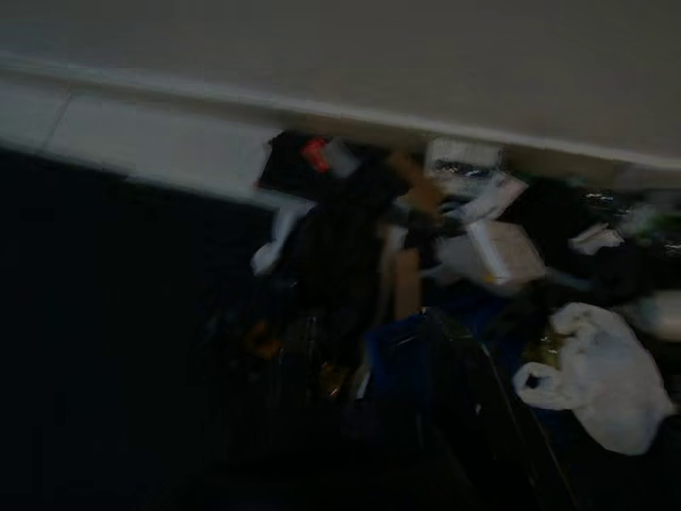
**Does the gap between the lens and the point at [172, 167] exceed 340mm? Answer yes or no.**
Yes.

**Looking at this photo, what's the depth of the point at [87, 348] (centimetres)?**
69.5

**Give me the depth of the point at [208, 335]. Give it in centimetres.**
66.2

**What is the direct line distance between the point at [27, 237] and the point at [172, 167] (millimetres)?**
292

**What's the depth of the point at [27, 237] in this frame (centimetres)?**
76.7

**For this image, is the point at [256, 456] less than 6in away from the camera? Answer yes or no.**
Yes.

